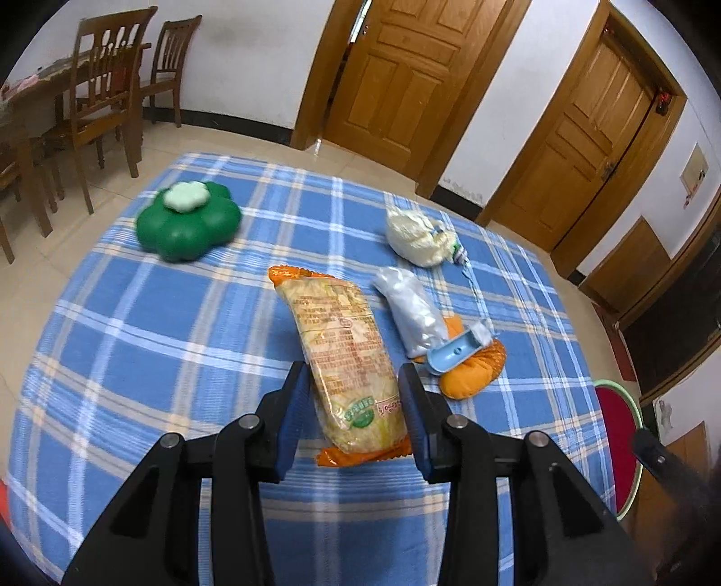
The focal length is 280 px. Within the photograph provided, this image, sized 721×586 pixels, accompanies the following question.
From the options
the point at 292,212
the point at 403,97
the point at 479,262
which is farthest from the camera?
the point at 403,97

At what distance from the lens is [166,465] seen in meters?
0.051

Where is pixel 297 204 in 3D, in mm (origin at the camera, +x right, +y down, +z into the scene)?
(-62, -97, 272)

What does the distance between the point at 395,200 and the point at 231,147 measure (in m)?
1.607

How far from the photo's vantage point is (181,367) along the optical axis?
0.139m

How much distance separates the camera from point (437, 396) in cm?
9.4

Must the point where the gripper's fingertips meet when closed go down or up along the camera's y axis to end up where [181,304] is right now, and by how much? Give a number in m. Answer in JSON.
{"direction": "up", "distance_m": 0.031}

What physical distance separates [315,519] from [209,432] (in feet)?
0.243

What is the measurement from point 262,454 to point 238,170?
31.4 cm

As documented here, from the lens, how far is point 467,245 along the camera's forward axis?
32.7 cm

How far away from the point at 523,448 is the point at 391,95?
1967 millimetres

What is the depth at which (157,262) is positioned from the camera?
175 millimetres

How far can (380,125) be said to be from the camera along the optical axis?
163.2 cm

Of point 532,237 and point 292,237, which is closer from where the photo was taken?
point 292,237

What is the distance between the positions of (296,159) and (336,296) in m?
1.646

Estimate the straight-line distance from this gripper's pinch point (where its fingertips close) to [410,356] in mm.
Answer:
71

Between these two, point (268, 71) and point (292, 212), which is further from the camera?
point (268, 71)

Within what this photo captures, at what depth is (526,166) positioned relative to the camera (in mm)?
1341

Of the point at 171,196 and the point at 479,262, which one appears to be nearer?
the point at 171,196

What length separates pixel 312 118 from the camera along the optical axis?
4.913 ft

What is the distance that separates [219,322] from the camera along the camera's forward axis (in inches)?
6.53

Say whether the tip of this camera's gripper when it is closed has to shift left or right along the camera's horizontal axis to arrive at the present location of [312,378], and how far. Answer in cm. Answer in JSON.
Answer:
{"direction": "left", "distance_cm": 1.9}

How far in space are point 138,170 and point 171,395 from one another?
1.653 metres

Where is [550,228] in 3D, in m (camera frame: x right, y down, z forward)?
(1.567, -0.561, 1.793)

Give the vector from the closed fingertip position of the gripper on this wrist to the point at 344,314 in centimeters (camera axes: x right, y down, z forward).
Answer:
(-0.6, -2.7, 0.0)

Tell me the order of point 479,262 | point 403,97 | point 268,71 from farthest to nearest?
point 403,97 → point 268,71 → point 479,262

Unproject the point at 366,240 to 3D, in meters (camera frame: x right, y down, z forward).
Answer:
(0.009, -0.056, 0.266)
